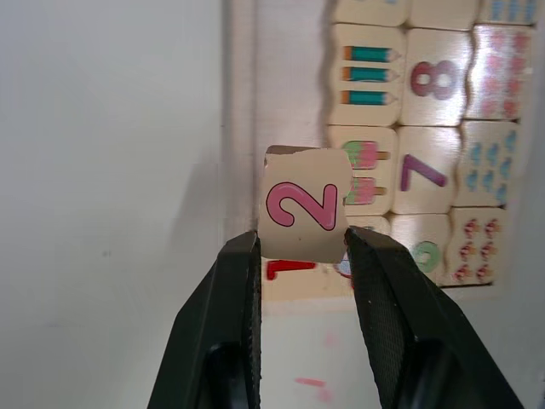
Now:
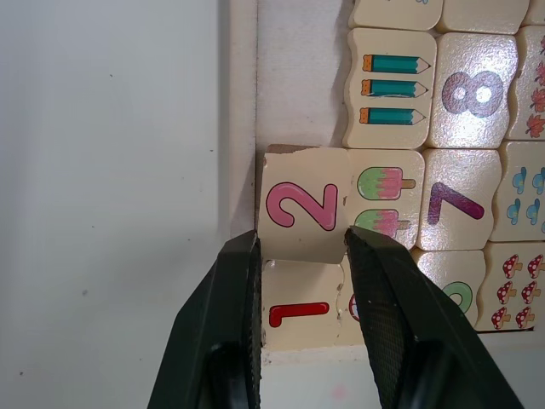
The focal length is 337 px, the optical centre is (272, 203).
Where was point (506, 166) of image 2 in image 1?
[465, 142]
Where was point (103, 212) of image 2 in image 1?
[123, 180]
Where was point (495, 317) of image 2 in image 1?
[459, 273]
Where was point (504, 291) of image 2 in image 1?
[467, 250]
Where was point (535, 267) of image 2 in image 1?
[492, 229]
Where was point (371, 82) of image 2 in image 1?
[351, 69]
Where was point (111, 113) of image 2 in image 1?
[132, 95]
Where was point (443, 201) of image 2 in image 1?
[412, 171]
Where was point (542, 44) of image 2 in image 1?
[492, 39]
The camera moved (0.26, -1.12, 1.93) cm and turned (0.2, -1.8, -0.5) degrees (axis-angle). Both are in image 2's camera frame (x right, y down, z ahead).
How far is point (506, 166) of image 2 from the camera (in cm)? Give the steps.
In image 1: (465, 142)
Lens distortion: small
Without the rotation = (465, 142) rotated by (-0.2, 1.8, 0.5) degrees = (480, 144)
Shift in x = 480 - 506 = -26 px
Pixels from centre = 480 - 272 = 208 px
Depth = (focal length · move right - pixels from centre · move ahead) / shift = (337 · 0.26 - 208 · 1.93) / (-26) = (87.62 - 401.44) / (-26) = -313.82 / (-26) = 12.1 cm
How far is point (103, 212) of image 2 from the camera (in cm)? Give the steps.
In image 1: (123, 180)
Lens distortion: small
Without the rotation = (123, 180) rotated by (-0.2, 1.8, 0.5) degrees = (136, 180)
Shift in x = 136 - 103 = 33 px
Pixels from centre = 136 - 272 = -136 px
Depth = (focal length · move right - pixels from centre · move ahead) / shift = (337 · 0.26 - (-136) · 1.93) / 33 = (87.62 - (-262.48)) / 33 = 350.1 / 33 = 10.6 cm
